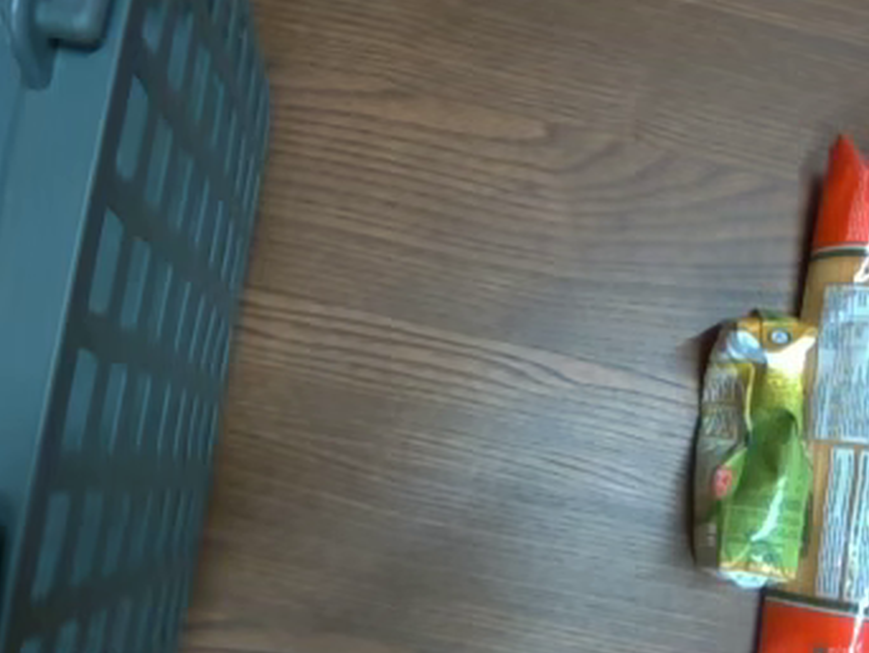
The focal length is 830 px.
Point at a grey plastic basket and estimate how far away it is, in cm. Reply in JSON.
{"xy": [8, 308], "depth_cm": 17.9}
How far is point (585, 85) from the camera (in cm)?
45.2
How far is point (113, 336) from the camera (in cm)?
22.3
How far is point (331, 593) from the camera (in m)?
0.42
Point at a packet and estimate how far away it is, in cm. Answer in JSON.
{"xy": [753, 468], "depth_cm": 38.9}
